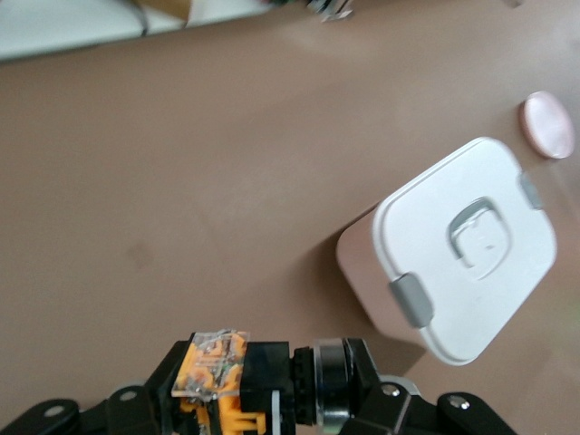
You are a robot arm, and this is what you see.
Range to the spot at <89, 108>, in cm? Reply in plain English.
From the lens, the spot at <89, 108> is about 45.6cm away.
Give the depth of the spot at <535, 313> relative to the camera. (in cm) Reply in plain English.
From the viewpoint of this photo, the spot at <535, 313> is 74.0cm away.
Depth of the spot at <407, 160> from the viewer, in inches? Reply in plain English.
The depth of the spot at <407, 160> is 26.5in.
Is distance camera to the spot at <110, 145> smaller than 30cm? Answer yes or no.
no
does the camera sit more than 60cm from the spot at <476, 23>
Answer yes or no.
yes
